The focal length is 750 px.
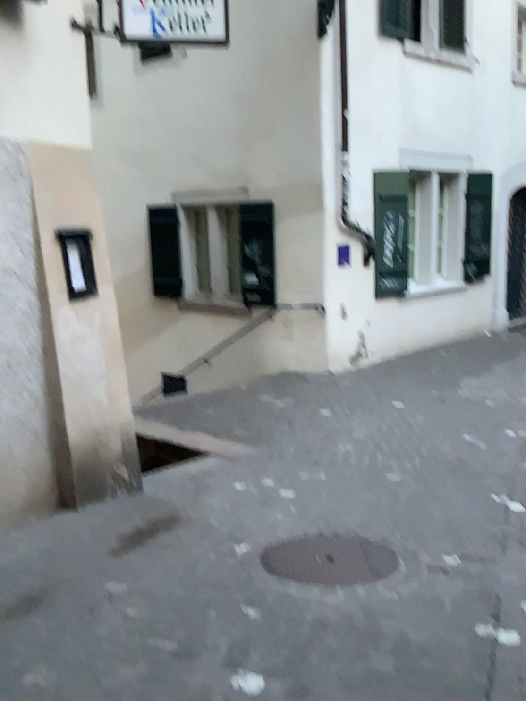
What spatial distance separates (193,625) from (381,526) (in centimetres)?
168

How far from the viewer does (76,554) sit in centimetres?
384

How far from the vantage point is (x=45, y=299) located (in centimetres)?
450

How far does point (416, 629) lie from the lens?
3112 millimetres

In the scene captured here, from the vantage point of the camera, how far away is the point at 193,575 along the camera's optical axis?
363cm

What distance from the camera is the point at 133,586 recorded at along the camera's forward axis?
136 inches

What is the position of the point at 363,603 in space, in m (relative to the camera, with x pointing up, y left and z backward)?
(-1.13, -0.45, -3.34)

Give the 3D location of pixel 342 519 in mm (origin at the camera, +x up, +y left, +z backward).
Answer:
(-1026, -485, -4588)

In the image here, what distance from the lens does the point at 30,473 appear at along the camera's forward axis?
14.5 ft

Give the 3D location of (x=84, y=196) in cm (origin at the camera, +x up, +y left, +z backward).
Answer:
(101, 117, -496)

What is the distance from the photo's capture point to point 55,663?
271 cm

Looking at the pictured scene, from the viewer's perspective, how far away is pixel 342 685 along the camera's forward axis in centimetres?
263

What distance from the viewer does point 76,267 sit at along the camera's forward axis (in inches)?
190

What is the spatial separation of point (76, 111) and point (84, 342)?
4.95 ft
